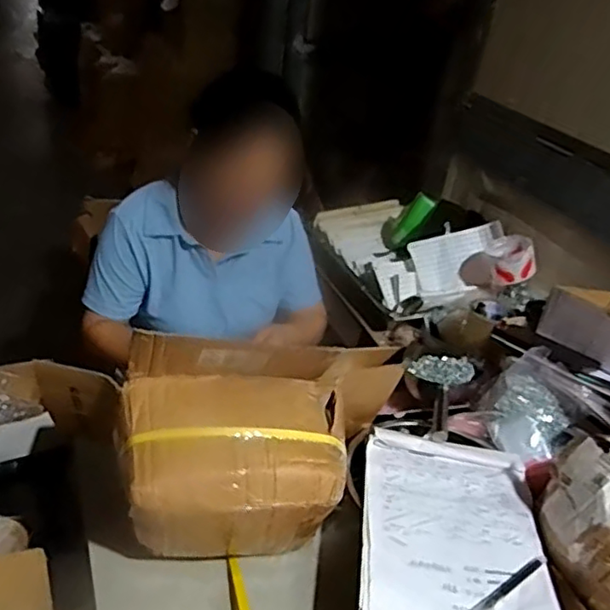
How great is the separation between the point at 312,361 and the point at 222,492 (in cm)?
19.6

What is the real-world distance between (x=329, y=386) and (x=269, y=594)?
0.863 feet

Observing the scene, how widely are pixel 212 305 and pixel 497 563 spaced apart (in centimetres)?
74.5

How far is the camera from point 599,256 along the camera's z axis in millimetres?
1264

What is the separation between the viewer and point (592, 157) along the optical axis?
1.315m

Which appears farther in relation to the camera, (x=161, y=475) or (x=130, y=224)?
(x=130, y=224)

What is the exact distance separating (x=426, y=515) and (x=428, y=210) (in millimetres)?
942

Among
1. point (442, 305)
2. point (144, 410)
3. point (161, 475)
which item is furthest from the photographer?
point (442, 305)

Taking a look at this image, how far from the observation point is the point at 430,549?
713mm

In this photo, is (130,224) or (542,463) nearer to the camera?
(542,463)

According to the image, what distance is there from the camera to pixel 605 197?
4.190ft

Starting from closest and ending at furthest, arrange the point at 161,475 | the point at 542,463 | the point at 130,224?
the point at 161,475, the point at 542,463, the point at 130,224

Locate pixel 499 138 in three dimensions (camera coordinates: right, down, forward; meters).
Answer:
(0.432, -0.361, 1.542)

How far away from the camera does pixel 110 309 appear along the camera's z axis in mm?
1190

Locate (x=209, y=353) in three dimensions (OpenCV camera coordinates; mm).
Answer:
(-111, 59, 693)

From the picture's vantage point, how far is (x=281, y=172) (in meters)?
1.121

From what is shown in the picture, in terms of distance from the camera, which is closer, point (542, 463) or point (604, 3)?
point (542, 463)

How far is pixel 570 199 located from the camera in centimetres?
135.0

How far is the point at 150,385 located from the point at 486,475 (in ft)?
1.515

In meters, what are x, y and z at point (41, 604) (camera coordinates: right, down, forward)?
(-0.368, 0.417, 0.778)

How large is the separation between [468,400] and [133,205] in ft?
2.273

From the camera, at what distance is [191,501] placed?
0.624 m

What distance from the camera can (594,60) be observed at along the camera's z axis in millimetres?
1278
